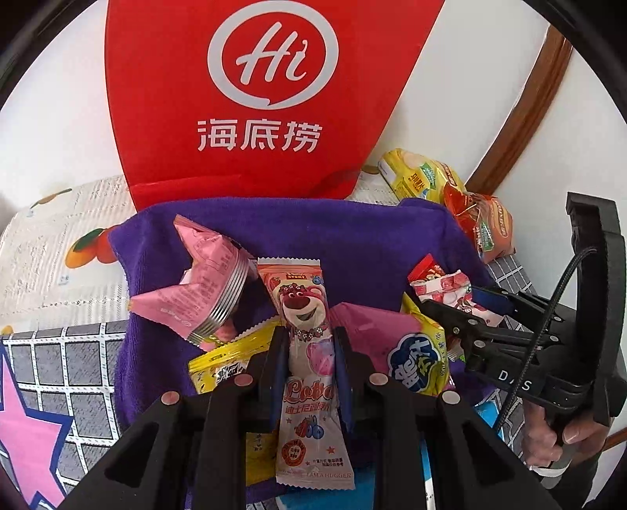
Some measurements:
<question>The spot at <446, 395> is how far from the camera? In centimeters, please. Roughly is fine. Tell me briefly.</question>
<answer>Measured from the camera, the spot at <446, 395> is 6 cm away.</answer>
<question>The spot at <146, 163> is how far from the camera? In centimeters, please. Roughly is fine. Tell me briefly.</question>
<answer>Measured from the camera, the spot at <146, 163> is 14 cm away.</answer>
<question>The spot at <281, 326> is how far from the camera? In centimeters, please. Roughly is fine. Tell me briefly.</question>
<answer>Measured from the camera, the spot at <281, 326> is 11 cm away.</answer>
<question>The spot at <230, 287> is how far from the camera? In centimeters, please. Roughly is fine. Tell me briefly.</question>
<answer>Measured from the camera, the spot at <230, 287> is 13 cm away.</answer>
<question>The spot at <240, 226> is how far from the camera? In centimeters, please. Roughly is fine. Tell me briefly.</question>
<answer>Measured from the camera, the spot at <240, 226> is 19 cm away.</answer>
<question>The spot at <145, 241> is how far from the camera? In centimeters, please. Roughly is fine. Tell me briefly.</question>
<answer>Measured from the camera, the spot at <145, 241> is 14 cm away.</answer>
